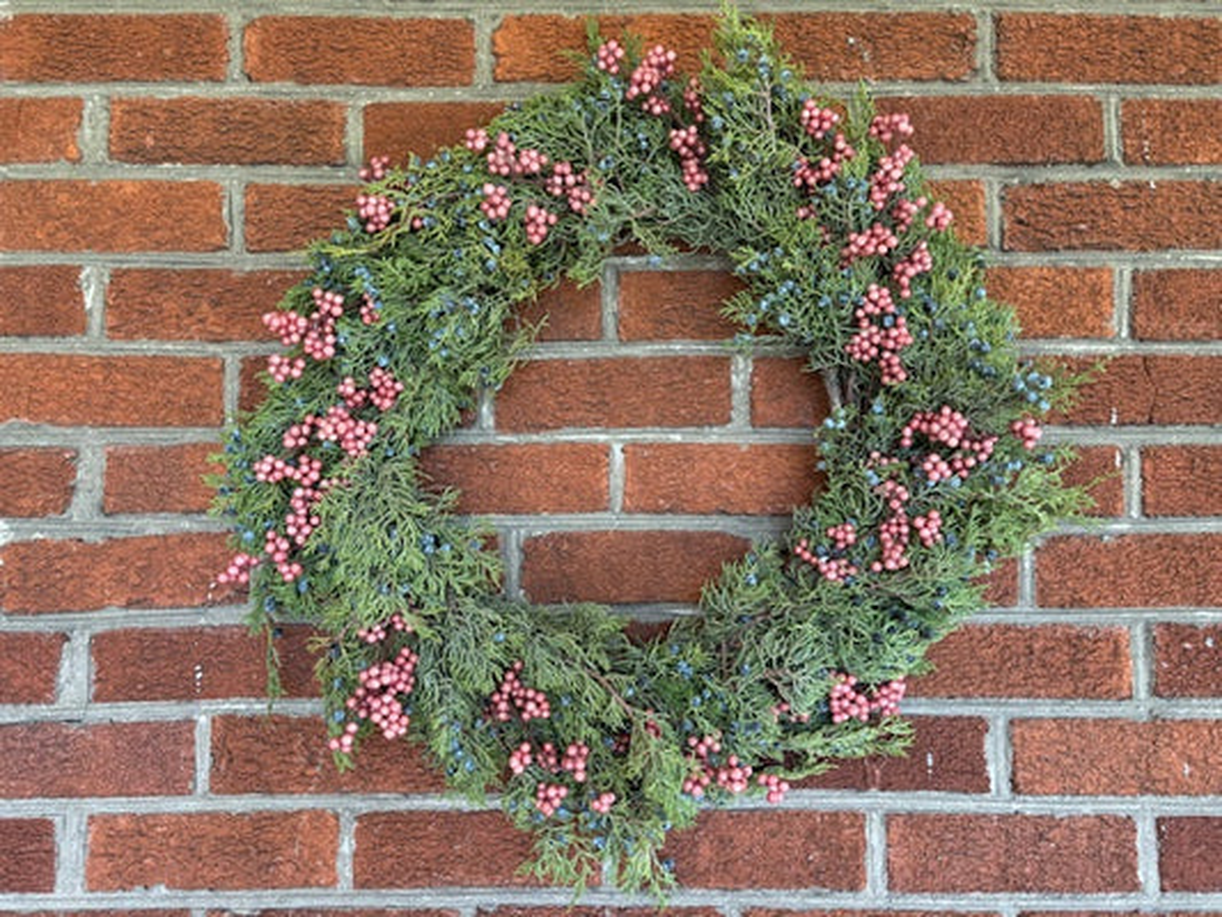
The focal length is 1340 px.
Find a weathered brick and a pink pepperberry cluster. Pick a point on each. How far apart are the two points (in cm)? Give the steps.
Weathered brick: at (1012, 853), depth ≈ 108.0 cm
Pink pepperberry cluster: at (881, 335), depth ≈ 101.0 cm
Gap in the image plane ≈ 42.8 cm
Depth gap = 108.0 − 101.0 = 7.0 cm
Straight-line distance = √(gap in the image plane² + depth gap²) = √(42.8² + 7.0²) = 43.4 cm
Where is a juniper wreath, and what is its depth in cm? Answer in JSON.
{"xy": [776, 601], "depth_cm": 102.7}
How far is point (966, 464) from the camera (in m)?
1.007
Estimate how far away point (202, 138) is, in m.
1.082
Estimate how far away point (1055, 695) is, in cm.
108.2
